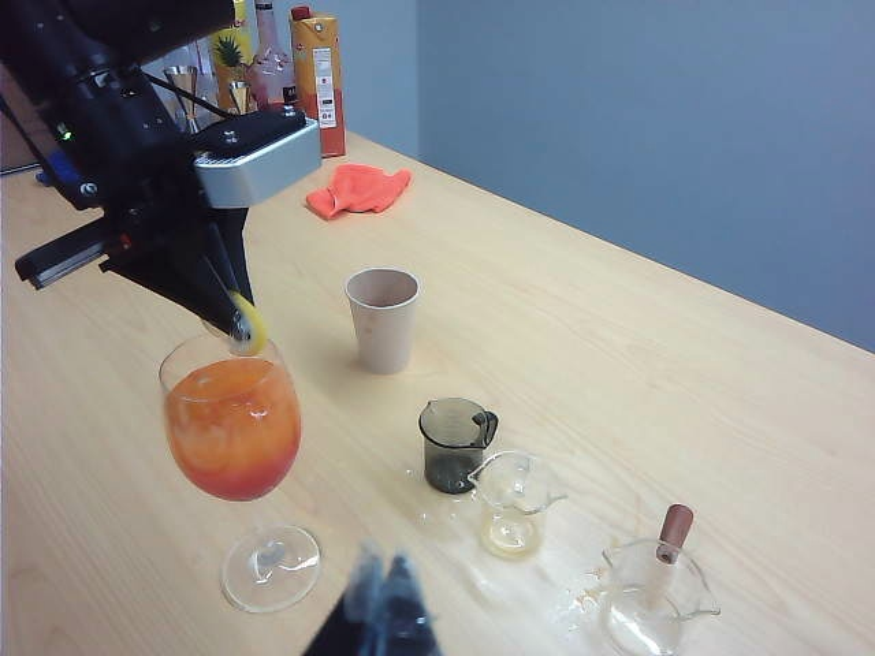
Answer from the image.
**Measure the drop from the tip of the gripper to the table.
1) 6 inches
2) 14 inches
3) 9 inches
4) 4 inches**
2

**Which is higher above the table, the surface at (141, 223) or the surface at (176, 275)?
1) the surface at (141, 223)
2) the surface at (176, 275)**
1

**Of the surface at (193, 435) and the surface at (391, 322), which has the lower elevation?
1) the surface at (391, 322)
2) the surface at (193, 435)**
1

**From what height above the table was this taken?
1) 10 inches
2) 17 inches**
2

